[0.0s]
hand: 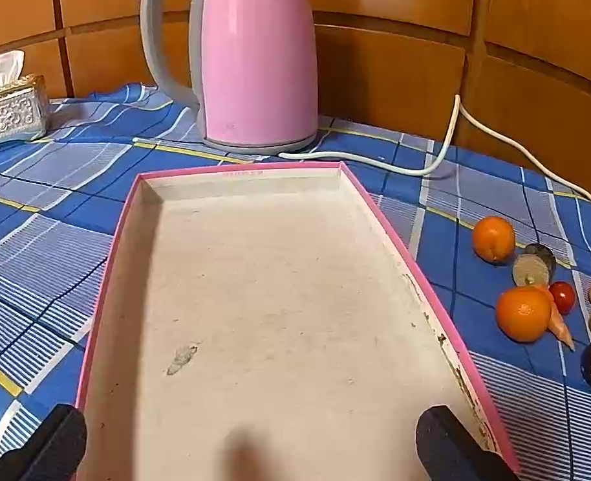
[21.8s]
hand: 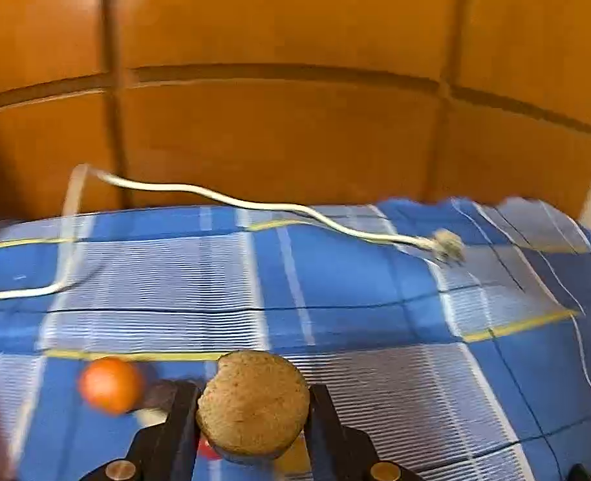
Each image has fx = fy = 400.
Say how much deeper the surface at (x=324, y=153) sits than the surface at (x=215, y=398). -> Approximately 14.3 inches.
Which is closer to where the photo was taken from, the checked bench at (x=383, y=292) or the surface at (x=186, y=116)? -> Pretty sure it's the checked bench at (x=383, y=292).
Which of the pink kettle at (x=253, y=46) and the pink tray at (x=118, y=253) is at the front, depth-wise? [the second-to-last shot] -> The pink tray is closest.
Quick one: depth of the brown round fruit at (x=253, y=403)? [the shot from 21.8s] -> 3.8 inches from the camera.
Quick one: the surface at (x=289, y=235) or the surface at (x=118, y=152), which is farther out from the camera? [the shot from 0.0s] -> The surface at (x=118, y=152) sits farther back.
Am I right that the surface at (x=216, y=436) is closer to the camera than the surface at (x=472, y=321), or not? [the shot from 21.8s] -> yes
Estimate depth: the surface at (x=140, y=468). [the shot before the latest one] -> Its depth is about 5.8 inches.
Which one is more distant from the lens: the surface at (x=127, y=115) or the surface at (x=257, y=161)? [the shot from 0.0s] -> The surface at (x=127, y=115) sits farther back.
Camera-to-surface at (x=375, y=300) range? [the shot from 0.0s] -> 9.8 inches or so.
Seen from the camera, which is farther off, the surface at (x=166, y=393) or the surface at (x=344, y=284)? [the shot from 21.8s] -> It's the surface at (x=344, y=284).
